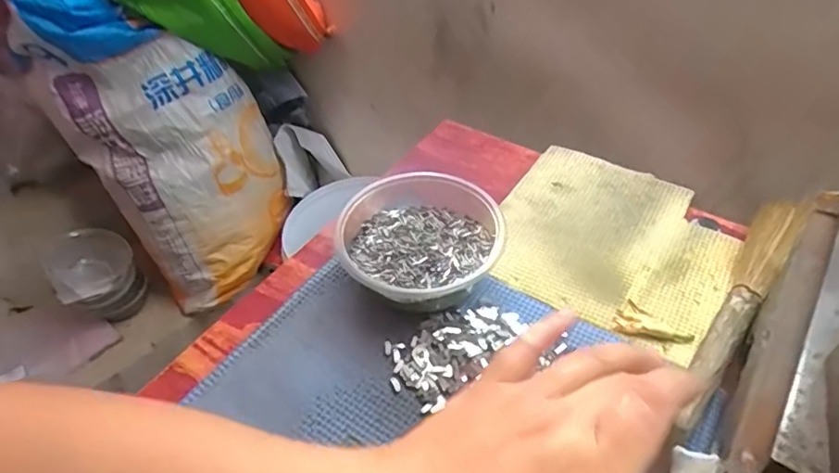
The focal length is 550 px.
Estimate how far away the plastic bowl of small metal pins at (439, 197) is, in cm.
39.4
